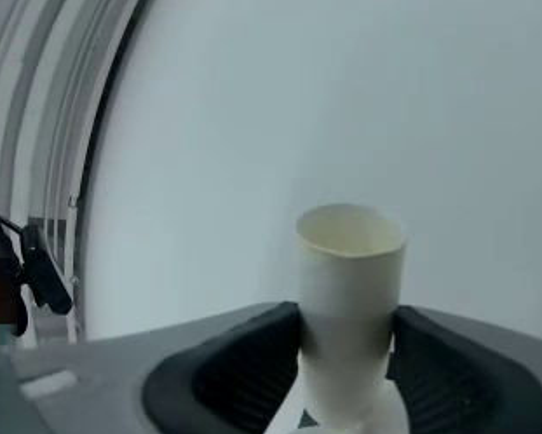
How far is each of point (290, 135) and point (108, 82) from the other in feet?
4.926

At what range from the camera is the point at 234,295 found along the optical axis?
408 millimetres

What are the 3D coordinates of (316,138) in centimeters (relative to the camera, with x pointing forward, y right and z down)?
(30.8, 5.3, -9.5)

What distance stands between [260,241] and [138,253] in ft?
1.637

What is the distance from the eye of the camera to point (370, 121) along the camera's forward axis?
25.4 cm

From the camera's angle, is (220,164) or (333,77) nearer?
(333,77)

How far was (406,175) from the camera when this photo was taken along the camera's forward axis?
0.225 meters

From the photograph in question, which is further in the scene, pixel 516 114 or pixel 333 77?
pixel 333 77

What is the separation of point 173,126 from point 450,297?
64.1 centimetres

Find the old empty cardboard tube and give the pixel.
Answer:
(351, 318)

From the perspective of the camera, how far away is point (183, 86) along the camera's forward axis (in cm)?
60.7

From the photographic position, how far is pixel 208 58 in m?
0.540

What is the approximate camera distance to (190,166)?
52.8cm

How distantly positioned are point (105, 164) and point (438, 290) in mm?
1302

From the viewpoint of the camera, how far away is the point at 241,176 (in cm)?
40.7

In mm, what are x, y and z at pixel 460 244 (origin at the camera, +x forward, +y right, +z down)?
(188, 159, 30)

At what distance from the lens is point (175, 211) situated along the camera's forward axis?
0.565 metres

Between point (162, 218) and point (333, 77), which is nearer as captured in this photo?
point (333, 77)
